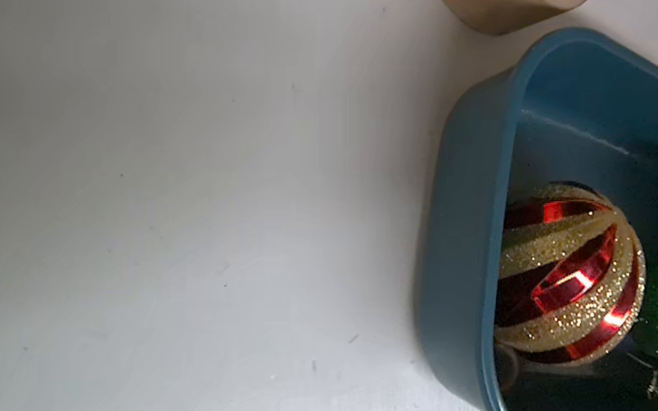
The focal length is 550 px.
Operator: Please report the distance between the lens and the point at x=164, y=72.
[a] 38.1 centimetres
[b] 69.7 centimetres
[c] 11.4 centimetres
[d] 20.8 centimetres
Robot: [d] 20.8 centimetres
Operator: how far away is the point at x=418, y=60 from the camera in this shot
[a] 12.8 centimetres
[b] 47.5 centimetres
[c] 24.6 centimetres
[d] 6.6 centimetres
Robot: [c] 24.6 centimetres
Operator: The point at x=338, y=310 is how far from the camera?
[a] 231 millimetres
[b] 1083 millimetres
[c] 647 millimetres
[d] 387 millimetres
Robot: [a] 231 millimetres
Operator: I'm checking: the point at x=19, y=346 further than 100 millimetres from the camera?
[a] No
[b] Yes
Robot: [b] Yes
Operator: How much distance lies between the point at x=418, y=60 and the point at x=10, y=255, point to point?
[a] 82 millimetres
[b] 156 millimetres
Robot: [b] 156 millimetres
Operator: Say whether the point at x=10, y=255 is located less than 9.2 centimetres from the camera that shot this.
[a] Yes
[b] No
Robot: [b] No
